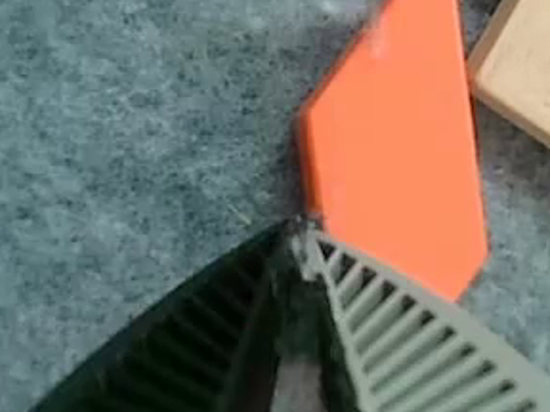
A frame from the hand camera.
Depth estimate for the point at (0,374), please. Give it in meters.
~0.126 meters.
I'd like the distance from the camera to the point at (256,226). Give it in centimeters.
~12.7 centimeters.
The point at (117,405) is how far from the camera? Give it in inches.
~3.7 inches.
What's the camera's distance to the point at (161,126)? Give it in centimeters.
~12.4 centimeters.
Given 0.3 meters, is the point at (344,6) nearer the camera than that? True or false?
True.
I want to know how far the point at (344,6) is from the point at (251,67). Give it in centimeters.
~1.7 centimeters.
